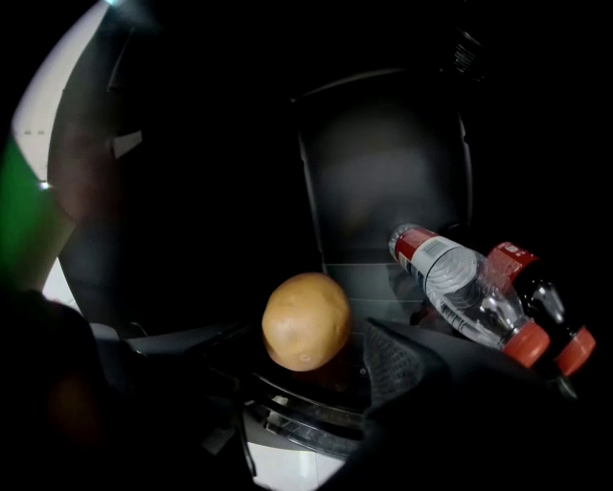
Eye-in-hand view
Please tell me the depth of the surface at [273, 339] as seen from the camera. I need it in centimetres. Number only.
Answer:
7.6
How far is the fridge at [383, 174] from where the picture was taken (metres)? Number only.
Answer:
0.215
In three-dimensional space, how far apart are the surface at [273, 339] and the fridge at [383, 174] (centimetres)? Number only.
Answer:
27.0
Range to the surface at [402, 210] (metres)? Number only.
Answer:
0.220
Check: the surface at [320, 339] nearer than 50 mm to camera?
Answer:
No.
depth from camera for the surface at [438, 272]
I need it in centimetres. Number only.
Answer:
11.8
